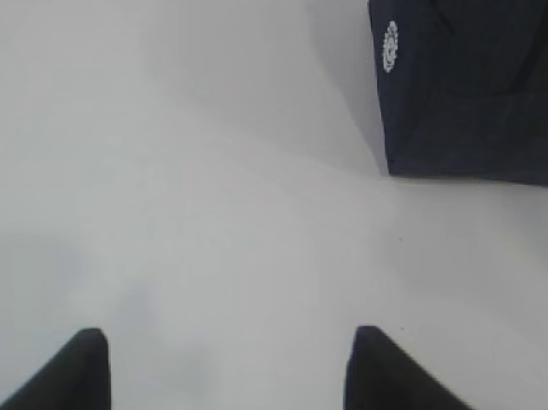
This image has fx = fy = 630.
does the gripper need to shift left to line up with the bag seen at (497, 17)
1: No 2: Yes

1

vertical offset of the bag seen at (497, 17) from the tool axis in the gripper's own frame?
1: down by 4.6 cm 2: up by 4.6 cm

2

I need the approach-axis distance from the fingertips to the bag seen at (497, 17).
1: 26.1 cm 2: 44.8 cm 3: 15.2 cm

1

